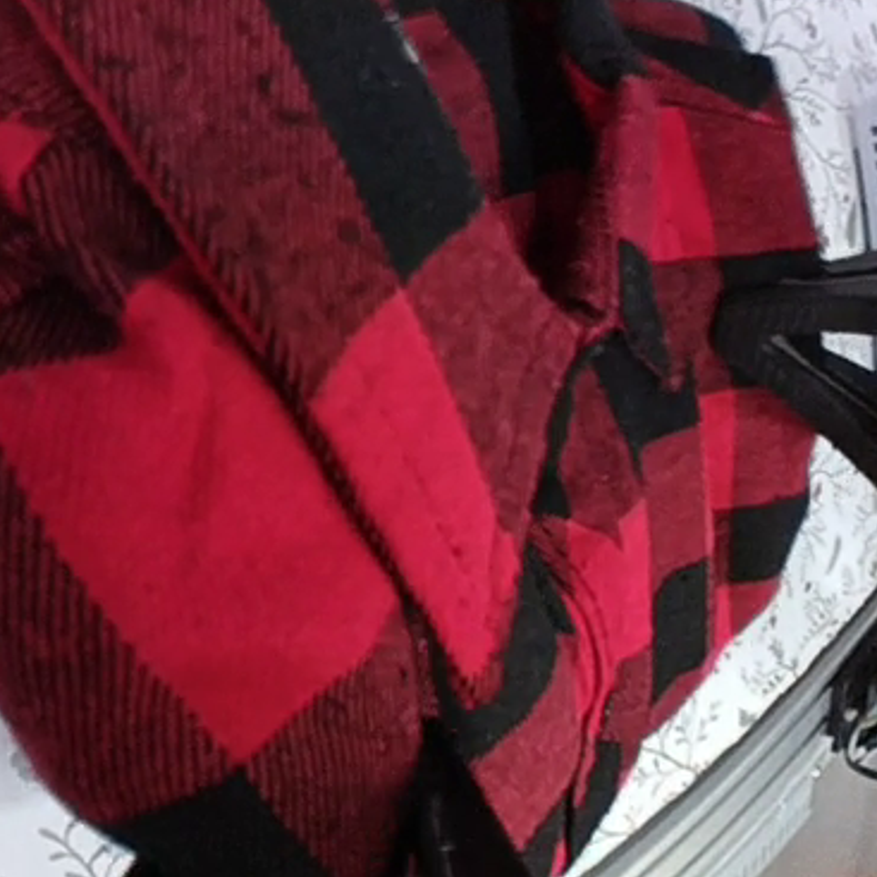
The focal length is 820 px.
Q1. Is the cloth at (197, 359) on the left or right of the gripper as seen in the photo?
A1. That's left.

